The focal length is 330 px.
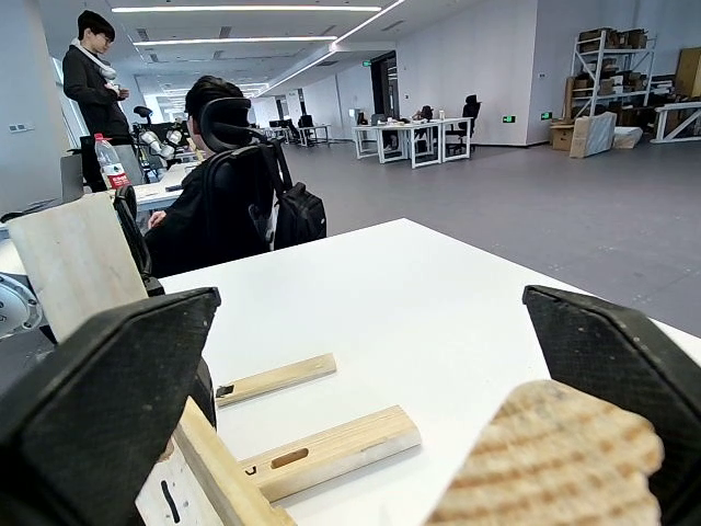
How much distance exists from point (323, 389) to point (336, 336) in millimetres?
97

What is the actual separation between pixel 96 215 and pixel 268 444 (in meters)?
0.258

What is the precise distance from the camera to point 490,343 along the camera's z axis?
41.2 cm

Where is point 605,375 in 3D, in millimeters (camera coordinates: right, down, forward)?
(48, 20, 67)

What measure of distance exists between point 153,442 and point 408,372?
0.338 meters

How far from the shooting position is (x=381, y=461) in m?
0.290

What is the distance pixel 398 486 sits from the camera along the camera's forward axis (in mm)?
270

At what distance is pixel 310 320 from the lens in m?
0.508

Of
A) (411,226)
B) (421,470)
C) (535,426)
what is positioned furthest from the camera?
(411,226)

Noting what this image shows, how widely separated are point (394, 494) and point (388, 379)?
12.5 centimetres

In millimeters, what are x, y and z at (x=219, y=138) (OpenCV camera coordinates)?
(-409, -391, 932)

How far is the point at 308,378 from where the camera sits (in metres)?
0.390

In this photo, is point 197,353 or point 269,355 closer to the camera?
point 197,353

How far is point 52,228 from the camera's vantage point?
138mm

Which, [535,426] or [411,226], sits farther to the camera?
[411,226]

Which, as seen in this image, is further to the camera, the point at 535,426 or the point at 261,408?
the point at 261,408

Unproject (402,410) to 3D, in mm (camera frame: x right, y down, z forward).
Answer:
(35, 123, 309)

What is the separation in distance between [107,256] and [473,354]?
36.3 centimetres

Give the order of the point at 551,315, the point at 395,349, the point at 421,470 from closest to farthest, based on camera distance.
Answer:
the point at 551,315 → the point at 421,470 → the point at 395,349

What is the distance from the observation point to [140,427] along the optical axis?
0.066m

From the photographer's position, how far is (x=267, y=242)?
94.0cm

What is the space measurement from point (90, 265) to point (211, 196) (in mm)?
816

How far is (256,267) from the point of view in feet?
2.444
